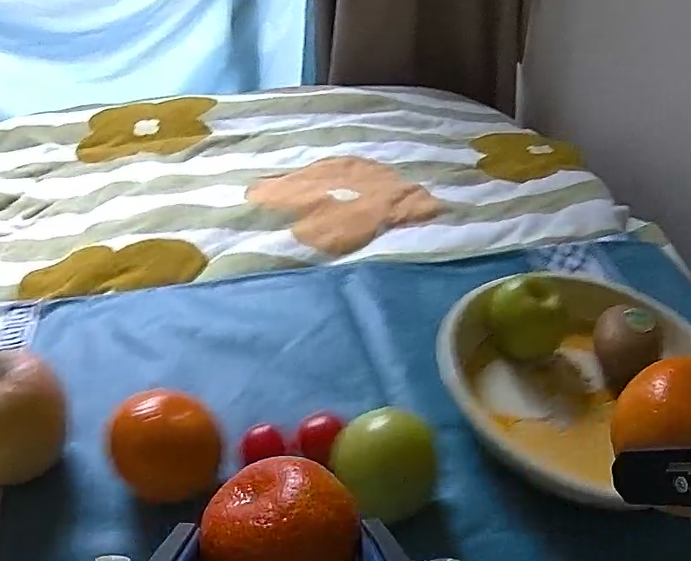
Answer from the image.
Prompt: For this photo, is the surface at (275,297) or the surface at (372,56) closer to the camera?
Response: the surface at (275,297)

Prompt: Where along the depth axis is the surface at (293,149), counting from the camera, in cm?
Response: 115.1 cm

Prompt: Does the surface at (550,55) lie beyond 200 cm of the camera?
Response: no

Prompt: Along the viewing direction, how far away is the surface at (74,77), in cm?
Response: 152.7 cm

